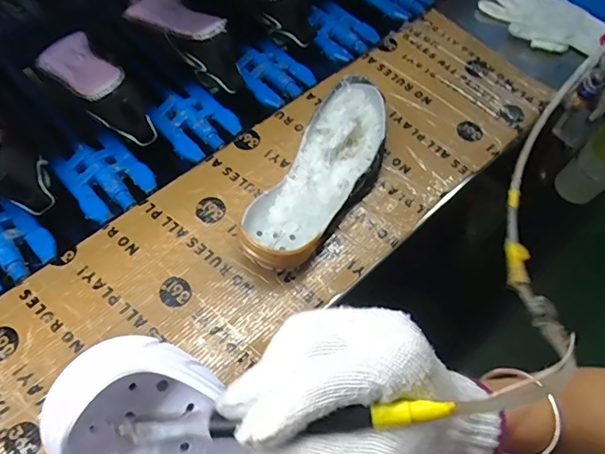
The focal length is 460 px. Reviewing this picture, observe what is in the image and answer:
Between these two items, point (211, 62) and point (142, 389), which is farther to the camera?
point (211, 62)

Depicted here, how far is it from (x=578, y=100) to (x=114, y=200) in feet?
2.093

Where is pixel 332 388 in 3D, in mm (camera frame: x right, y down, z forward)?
(14, 74, 208)

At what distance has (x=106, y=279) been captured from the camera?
1.578ft

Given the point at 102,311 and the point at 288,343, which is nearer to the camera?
the point at 288,343

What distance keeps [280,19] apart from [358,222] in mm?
329

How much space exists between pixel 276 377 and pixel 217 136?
0.448 metres

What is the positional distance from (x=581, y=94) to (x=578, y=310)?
63.2cm

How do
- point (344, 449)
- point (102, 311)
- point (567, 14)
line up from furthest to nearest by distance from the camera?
1. point (567, 14)
2. point (102, 311)
3. point (344, 449)

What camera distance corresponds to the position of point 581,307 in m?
1.063

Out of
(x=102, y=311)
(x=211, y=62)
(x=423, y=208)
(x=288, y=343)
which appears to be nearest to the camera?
(x=288, y=343)

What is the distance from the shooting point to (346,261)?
50.6cm

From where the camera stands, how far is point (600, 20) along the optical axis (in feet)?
2.327

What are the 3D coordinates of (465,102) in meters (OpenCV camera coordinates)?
(0.225, -0.172, 0.629)

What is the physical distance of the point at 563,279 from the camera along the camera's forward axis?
41.43 inches

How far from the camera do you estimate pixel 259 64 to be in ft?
2.226

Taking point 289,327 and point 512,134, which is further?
point 512,134

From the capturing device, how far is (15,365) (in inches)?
17.24

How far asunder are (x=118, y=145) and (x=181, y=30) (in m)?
0.170

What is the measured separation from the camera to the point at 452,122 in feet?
2.006

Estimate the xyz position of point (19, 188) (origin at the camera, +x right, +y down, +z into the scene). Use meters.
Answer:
(-0.313, -0.042, 0.504)

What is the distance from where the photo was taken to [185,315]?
469 mm

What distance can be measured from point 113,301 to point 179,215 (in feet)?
0.382
